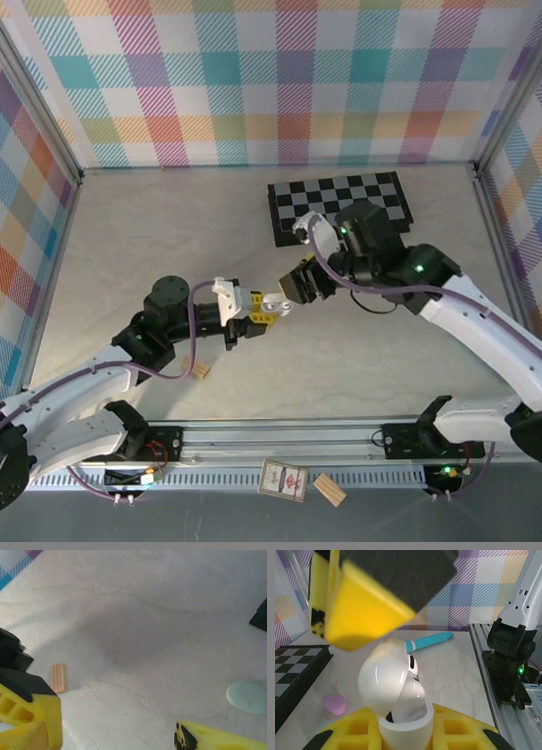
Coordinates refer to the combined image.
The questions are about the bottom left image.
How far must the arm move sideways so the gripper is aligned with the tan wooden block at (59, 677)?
Left by 0.102 metres.
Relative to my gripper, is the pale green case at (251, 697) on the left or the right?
Right.
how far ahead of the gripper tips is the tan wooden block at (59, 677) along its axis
0.280 metres.
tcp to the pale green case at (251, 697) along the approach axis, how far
0.162 metres.
